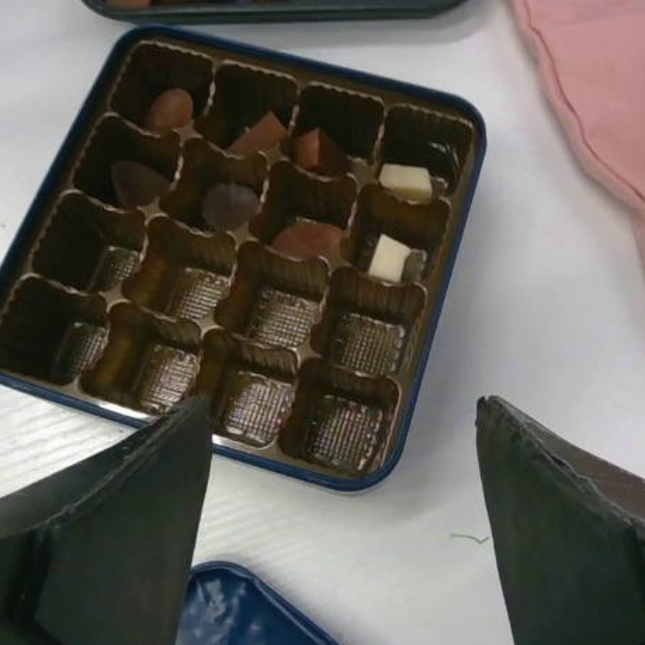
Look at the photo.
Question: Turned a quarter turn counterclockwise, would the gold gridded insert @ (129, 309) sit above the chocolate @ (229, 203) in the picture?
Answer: no

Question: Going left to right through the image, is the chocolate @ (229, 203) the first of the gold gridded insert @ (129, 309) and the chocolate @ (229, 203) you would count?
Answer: no

